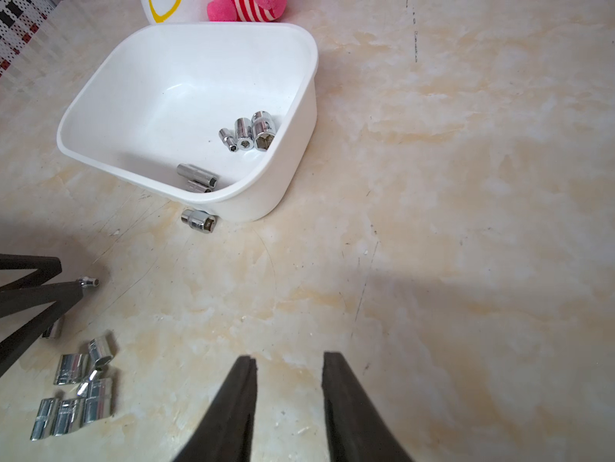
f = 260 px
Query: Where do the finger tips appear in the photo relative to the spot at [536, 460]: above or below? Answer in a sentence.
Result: In the photo, the finger tips are above the spot at [536, 460].
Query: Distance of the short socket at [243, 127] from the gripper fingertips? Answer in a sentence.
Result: The gap from the gripper tips to the short socket at [243, 127] is around 22 centimeters.
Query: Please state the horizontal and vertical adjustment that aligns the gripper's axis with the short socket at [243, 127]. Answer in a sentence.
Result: The alignment correction needed for the short socket at [243, 127] in the end effector's frame is 4 centimeters to the left and 6 centimeters up.
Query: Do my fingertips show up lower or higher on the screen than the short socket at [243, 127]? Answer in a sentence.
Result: In the image, the fingertips appear lower than the short socket at [243, 127].
